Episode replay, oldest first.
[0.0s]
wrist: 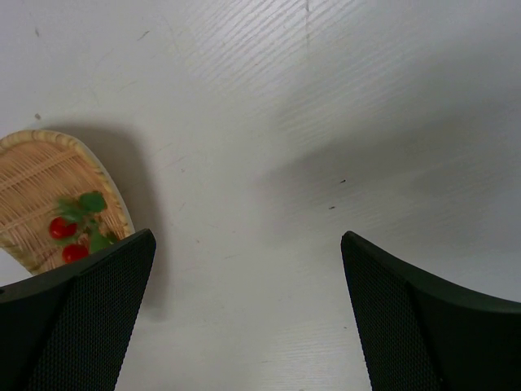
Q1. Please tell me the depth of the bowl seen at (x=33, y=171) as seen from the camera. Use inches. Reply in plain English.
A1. Depth: 11.7 in.

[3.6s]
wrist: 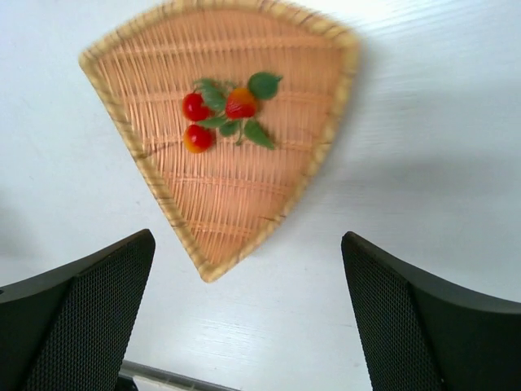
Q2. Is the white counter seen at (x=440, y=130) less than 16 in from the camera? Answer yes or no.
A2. yes

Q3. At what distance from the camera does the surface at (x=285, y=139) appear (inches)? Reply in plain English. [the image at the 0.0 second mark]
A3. About 8.3 in.

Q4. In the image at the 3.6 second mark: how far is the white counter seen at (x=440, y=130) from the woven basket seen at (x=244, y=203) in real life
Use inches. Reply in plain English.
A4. Straight line: 6.5 in.

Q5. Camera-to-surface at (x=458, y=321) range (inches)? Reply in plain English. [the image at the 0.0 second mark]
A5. Approximately 2.4 in.

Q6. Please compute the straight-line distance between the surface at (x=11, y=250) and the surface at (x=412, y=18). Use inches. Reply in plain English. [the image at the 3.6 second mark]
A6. My estimate is 26.6 in.

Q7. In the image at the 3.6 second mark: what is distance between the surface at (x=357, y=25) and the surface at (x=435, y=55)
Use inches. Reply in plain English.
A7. roughly 2.2 in

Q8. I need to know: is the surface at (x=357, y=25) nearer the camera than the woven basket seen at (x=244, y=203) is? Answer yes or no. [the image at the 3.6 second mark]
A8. yes

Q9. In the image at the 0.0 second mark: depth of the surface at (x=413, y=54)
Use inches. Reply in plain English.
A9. The camera is 6.5 in from the surface at (x=413, y=54).

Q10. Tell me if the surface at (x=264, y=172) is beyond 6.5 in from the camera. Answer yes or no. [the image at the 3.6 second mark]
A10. yes

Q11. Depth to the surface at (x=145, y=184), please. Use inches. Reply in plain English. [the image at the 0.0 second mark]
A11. The surface at (x=145, y=184) sits about 10.8 in away.

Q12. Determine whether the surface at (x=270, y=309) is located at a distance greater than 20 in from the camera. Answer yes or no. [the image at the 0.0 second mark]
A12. no

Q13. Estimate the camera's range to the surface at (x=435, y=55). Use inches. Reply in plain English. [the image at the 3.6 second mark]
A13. The depth is 8.3 in.

